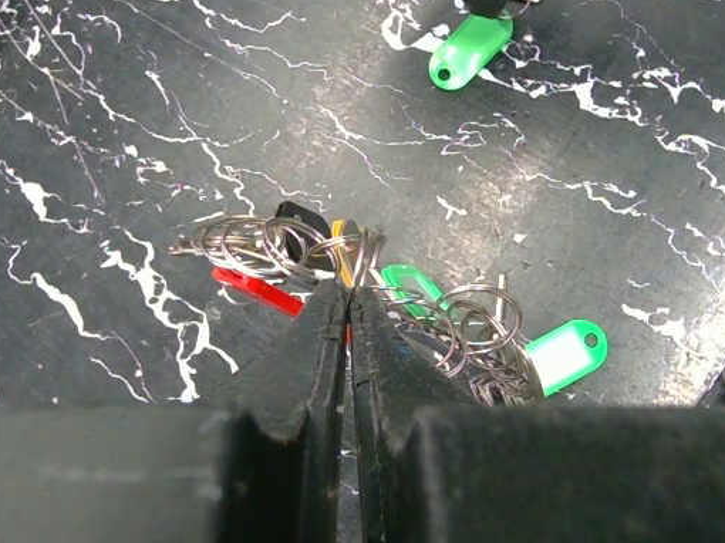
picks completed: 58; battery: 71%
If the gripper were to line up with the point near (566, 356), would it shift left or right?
right

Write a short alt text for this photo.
Gripper over colourful key tags and metal rings

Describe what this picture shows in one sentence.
A dark gripper reaches into a cluster of metal rings and red, green, yellow and black tags on a black surface with white marble-like veins.

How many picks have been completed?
58 picks

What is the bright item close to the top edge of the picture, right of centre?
It is a green plastic key tag with a small hole in its end.

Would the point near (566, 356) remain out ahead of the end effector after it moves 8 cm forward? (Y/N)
N

